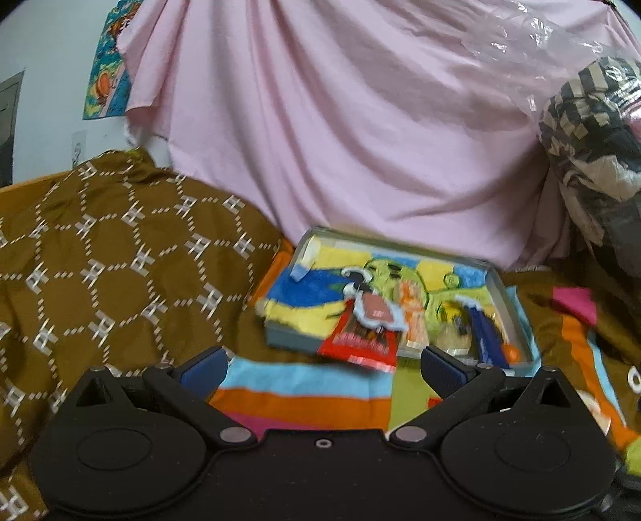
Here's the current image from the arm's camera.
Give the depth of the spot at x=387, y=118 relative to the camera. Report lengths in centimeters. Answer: about 48.0 centimeters
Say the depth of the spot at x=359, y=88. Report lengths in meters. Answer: about 0.461 meters
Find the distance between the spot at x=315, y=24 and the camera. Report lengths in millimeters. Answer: about 409 millimeters
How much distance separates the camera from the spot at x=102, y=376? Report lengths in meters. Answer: about 0.070 meters
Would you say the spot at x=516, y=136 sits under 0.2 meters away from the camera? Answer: no
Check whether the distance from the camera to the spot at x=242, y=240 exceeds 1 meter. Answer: no
